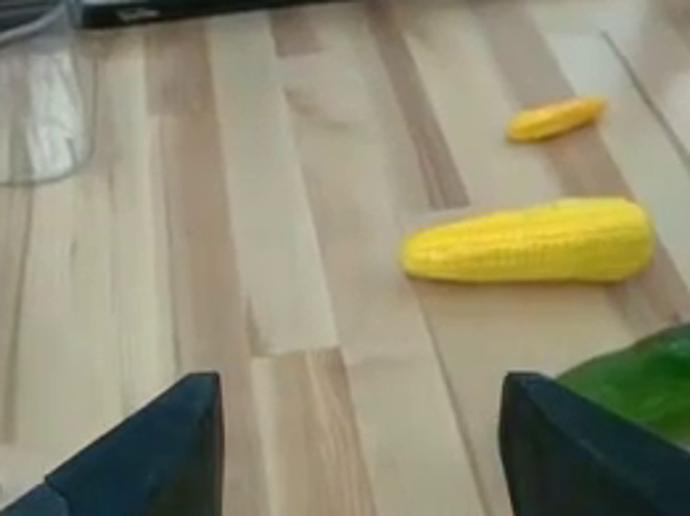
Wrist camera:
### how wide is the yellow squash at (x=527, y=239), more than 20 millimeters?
Yep.

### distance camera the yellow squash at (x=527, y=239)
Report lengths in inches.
16.3 inches.

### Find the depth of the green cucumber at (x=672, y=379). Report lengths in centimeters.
35.5 centimeters.

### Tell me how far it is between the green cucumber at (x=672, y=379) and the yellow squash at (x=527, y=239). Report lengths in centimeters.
9.6 centimeters.

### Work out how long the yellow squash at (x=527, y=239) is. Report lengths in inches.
4.8 inches.

